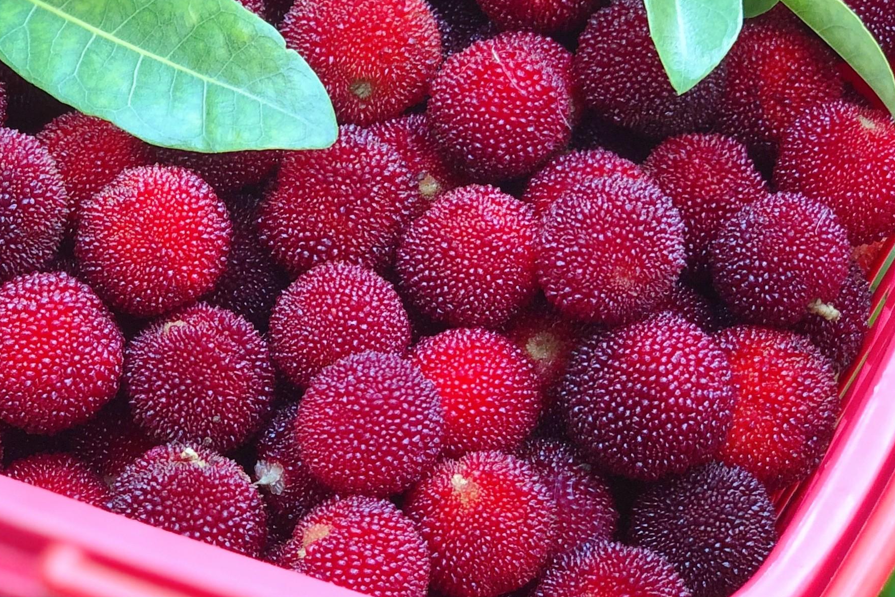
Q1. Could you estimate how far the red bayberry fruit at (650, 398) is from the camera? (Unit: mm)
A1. 393 mm

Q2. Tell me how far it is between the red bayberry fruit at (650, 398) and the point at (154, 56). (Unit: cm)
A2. 9.4 cm

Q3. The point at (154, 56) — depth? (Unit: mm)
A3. 391 mm

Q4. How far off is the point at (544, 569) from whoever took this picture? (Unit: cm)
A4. 39.3 cm

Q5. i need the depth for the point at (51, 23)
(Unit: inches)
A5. 15.8 in

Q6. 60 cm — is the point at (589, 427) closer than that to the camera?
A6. Yes

